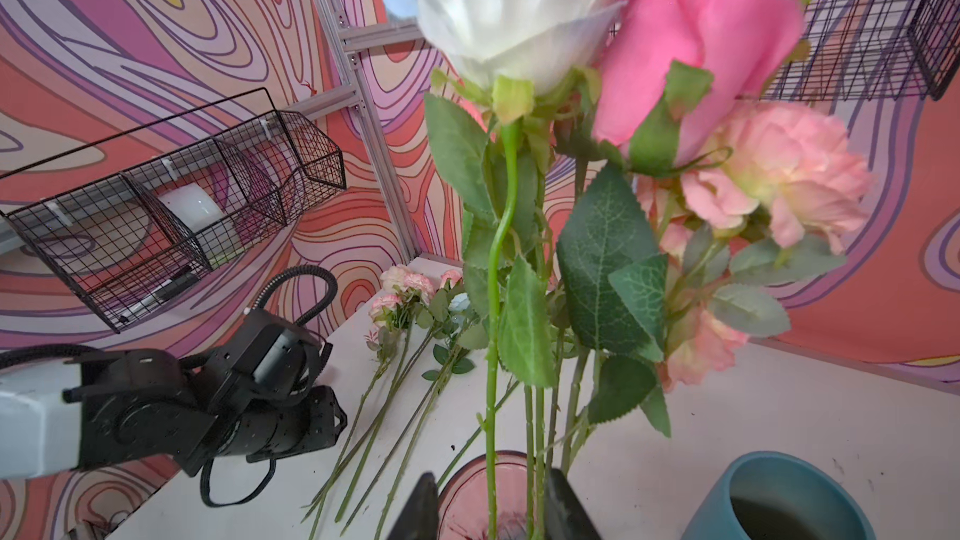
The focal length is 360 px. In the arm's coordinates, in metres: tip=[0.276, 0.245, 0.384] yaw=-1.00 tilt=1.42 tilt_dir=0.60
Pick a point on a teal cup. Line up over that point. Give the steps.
Teal cup: pixel (780, 502)
Where the gripper would land: below the picture
Gap right in the picture ≈ 0.172 m
Gap up in the picture ≈ 0.075 m
Picture right, in the arm's axes = (cos(yaw), sin(yaw)) = (cos(-1.00), sin(-1.00)) = (0.540, -0.841)
Picture up, in the arm's axes = (-sin(yaw), cos(yaw)) = (0.841, 0.540)
Move = gap right * picture right + gap up * picture up = 0.172 * (0.540, -0.841) + 0.075 * (0.841, 0.540) = (0.156, -0.104) m
Target = tip + move = (0.276, 0.245) + (0.156, -0.104) = (0.432, 0.141) m
Distance to move = sqrt(0.156^2 + (-0.104)^2) = 0.187 m
Lined up before moving (within 0.02 m)? 0.187 >= 0.02, so no
